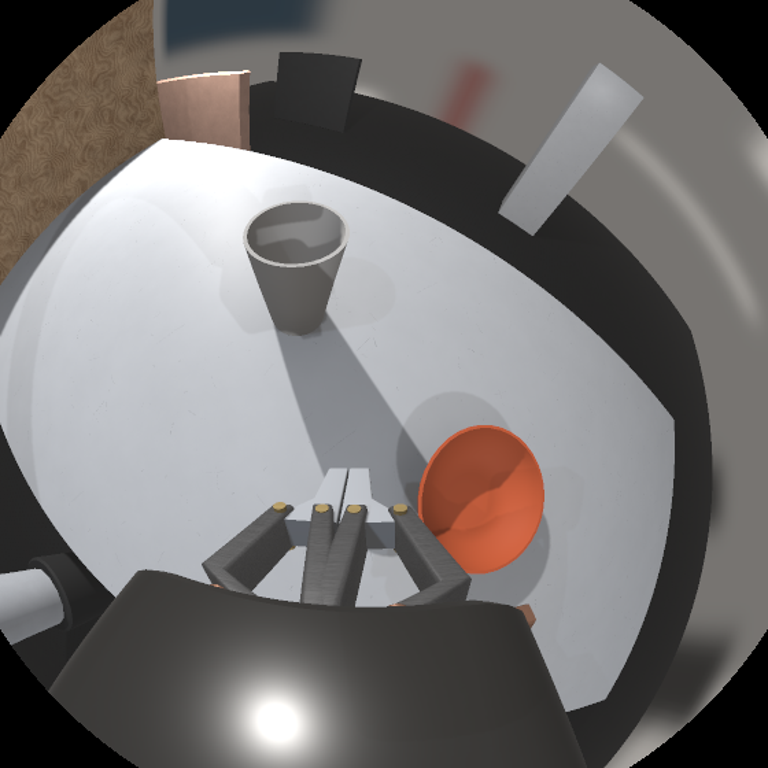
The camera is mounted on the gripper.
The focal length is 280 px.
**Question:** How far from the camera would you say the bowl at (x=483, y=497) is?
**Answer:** That's 254 mm.

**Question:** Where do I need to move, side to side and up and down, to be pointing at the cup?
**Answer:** Slide 62 mm left and 144 mm up.

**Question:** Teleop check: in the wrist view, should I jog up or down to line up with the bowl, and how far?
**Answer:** Should be 95 mm down.

